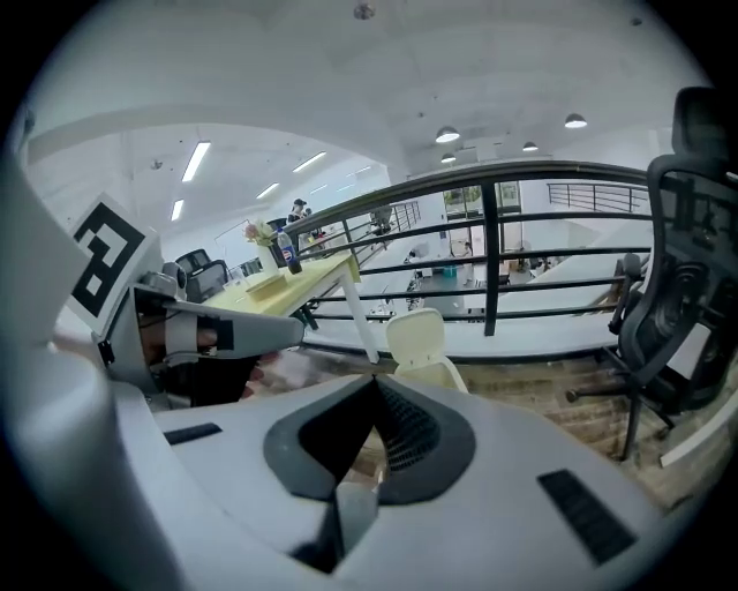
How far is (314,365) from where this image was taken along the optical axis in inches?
50.64

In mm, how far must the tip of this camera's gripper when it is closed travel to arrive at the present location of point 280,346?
67

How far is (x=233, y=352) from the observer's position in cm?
9.1

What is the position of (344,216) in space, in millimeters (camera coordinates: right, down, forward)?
(-153, -411, 914)

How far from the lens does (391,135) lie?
3.477 metres

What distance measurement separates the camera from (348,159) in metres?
4.503

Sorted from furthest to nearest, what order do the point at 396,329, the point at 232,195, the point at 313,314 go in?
the point at 232,195 → the point at 313,314 → the point at 396,329

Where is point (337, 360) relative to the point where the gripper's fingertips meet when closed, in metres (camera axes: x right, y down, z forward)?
(-0.260, 0.489, 1.168)

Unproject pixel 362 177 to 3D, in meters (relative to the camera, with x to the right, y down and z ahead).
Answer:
(-0.277, -3.430, 4.715)

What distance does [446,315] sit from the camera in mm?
996

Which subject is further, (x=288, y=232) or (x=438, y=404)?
(x=288, y=232)

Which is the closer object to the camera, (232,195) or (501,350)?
(501,350)

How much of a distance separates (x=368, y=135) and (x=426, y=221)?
4.255 meters

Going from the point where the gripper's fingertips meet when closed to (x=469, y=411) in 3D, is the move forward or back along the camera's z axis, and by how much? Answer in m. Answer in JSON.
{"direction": "back", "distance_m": 0.047}

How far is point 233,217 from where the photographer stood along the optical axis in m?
4.206

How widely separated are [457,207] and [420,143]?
115.52 inches

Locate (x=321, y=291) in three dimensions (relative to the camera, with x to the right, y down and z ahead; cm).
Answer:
(-21.6, 0.4, 72.5)

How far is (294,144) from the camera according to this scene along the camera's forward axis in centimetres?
345.1

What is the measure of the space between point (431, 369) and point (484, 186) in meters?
0.780

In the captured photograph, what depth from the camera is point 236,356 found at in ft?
0.306

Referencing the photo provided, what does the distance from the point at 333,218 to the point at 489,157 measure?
6560mm

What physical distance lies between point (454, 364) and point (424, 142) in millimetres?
5871

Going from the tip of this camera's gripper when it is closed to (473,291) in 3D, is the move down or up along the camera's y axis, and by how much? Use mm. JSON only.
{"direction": "up", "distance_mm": 48}

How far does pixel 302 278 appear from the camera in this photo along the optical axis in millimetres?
695

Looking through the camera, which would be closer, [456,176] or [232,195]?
[456,176]

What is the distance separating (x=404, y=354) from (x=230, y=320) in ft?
1.873

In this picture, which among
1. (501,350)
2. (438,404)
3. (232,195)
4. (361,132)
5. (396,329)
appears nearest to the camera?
(438,404)
